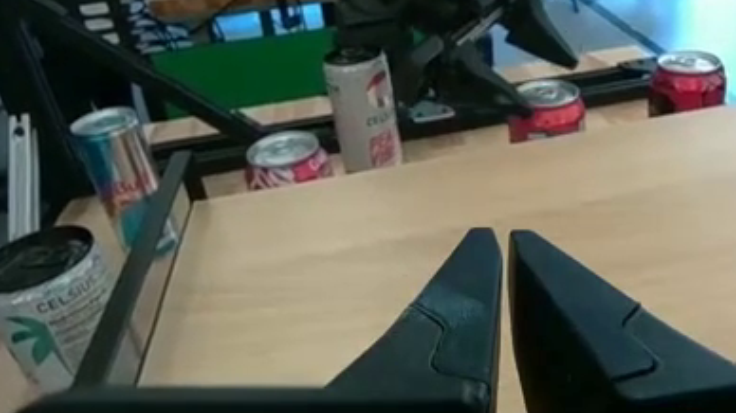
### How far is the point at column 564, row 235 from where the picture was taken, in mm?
295

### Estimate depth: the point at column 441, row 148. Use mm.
710

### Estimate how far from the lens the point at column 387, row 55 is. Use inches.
21.6

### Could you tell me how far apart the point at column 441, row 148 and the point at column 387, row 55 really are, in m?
0.187

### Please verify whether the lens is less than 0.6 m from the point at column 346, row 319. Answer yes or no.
yes

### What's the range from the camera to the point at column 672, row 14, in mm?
3560

